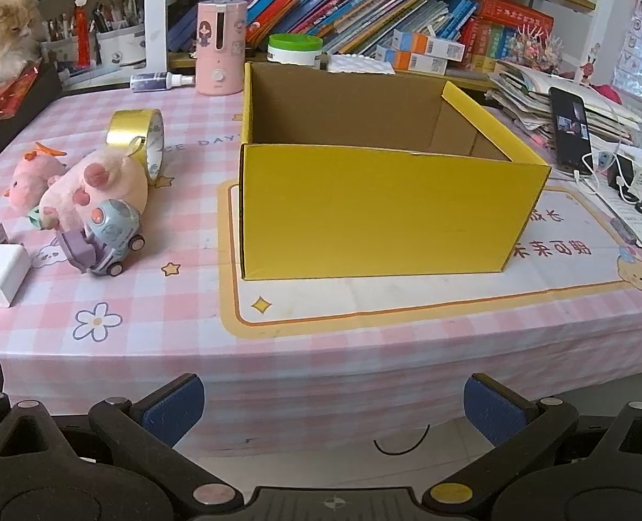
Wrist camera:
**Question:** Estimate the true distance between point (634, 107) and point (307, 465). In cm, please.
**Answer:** 161.0 centimeters

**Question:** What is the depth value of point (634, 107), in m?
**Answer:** 1.075 meters

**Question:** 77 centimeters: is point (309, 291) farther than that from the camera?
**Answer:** No

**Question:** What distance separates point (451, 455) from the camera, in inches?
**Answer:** 37.5 inches

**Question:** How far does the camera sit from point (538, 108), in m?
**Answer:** 0.621 meters

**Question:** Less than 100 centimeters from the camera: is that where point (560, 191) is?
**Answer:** Yes

